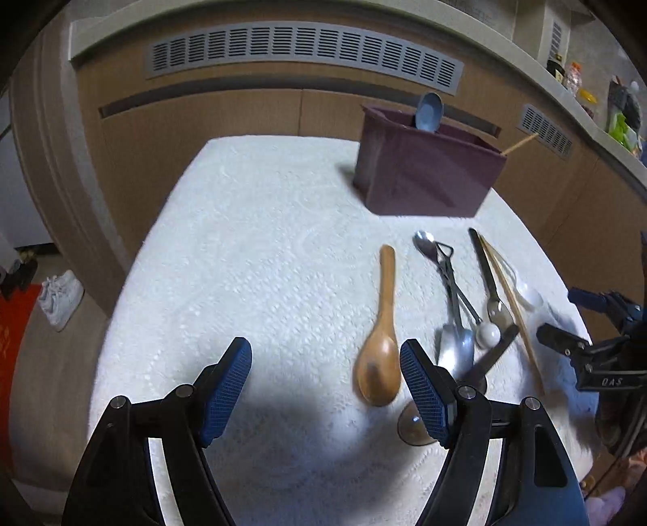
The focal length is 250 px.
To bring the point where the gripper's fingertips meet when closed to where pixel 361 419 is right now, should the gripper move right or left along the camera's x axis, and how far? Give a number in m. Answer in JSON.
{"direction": "right", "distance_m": 0.023}

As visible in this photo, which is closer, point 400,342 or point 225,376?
point 225,376

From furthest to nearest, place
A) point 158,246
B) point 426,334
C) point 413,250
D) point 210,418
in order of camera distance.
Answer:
point 413,250, point 158,246, point 426,334, point 210,418

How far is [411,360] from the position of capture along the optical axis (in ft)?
0.32

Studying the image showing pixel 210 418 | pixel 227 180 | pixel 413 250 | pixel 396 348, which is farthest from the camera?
pixel 227 180

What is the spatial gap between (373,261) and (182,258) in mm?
168

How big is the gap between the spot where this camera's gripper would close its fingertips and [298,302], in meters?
0.05

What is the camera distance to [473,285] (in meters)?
0.21

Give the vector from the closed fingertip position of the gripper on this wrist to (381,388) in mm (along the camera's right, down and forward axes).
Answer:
(34, 32, 2)

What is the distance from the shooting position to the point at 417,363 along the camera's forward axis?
0.299 ft

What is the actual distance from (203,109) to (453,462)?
0.53m

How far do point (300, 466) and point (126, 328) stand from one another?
15.4 cm

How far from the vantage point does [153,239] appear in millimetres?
200

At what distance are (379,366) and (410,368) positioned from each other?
0.152ft

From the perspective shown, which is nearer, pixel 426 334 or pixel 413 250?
pixel 426 334

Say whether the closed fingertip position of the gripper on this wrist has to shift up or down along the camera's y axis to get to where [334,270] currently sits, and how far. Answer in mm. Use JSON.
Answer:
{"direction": "up", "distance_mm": 37}

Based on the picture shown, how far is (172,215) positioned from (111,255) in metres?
0.49

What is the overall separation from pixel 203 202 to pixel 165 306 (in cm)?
13.4

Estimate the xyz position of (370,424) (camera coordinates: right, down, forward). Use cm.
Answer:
(2.7, 9.0, 12.8)

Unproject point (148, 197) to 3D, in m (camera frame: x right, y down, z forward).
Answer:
(-0.416, -0.179, 0.461)

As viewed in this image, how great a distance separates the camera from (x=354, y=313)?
0.18 meters

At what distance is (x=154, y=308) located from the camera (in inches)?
6.15

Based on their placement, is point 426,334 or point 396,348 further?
point 426,334

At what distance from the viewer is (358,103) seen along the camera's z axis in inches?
14.74

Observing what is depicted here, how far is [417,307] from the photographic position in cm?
18.9

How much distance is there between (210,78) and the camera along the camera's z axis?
30.2cm

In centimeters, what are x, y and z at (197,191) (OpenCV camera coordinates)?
(-15.1, -9.8, 25.8)
